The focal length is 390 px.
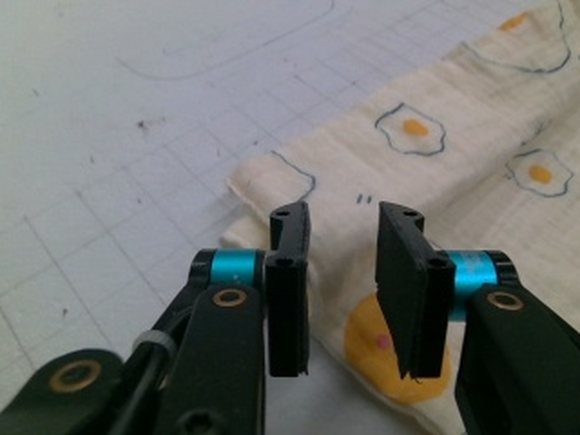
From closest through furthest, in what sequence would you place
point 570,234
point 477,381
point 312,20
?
point 477,381 < point 570,234 < point 312,20

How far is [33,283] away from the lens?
0.133m

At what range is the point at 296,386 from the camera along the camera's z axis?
0.117 meters

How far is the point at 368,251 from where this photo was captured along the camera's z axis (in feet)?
0.409

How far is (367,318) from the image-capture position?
4.50 inches

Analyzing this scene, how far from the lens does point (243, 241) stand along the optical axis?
0.431ft

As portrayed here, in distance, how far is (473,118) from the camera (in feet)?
0.557

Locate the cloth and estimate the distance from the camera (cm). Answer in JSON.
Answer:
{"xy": [510, 136], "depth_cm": 16.9}

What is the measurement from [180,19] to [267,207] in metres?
0.160

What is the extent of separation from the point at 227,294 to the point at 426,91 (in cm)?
14.8

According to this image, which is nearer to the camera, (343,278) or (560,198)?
(343,278)

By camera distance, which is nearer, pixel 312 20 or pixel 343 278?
pixel 343 278

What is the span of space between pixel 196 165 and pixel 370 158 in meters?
0.072

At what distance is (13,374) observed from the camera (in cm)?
11.7

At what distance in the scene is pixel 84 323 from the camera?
12.6cm

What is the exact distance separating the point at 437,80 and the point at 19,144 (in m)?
0.188

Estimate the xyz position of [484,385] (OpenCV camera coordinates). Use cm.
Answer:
(3.3, 2.8, 6.5)

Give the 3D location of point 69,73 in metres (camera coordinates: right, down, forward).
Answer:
(-0.110, -0.072, 0.199)
